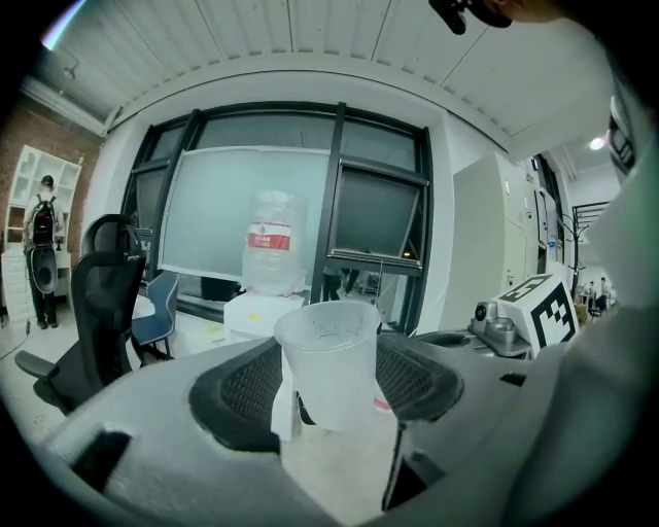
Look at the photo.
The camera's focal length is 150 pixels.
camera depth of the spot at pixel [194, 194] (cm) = 115.0
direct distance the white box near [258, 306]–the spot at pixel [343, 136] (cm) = 167.1
